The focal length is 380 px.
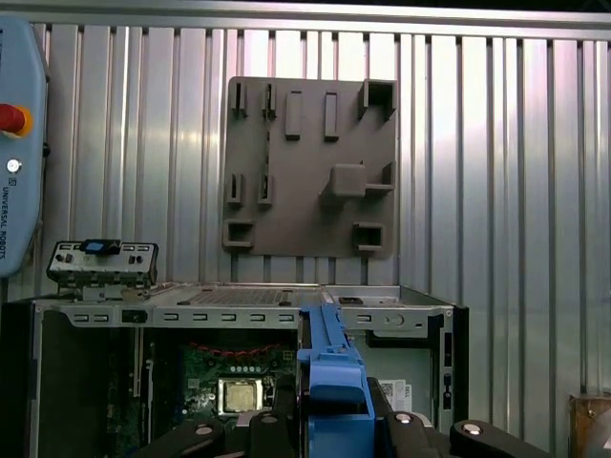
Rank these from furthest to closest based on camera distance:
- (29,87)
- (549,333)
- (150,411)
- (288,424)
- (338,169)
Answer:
(549,333), (29,87), (150,411), (338,169), (288,424)

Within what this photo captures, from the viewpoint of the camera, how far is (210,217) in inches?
18.18

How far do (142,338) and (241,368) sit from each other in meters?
0.116

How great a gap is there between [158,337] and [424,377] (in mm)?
257

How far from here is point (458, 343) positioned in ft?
0.972

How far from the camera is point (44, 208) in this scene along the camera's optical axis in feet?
1.494

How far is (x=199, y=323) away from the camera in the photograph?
287 millimetres

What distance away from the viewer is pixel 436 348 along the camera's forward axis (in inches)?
11.81

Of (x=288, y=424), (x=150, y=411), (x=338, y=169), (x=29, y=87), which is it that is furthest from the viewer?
(x=29, y=87)

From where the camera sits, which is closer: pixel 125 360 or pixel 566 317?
pixel 125 360

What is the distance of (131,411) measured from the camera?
43.2cm

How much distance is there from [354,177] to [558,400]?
1.331ft

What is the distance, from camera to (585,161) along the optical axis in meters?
0.482

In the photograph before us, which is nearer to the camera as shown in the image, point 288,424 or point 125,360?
point 288,424

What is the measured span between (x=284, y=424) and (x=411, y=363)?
0.225 meters

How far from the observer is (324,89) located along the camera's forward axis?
460mm

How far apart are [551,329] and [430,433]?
1.515 ft

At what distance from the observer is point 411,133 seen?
0.475 m

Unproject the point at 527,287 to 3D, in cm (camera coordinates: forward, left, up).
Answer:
(47.3, -28.0, -6.8)

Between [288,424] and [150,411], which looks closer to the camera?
[288,424]

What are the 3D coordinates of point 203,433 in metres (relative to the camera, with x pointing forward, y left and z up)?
(0.100, 0.027, -0.053)

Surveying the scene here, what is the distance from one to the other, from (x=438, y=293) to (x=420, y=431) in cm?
39.0

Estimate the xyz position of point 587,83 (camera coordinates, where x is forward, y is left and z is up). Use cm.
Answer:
(48.5, -36.6, 19.5)
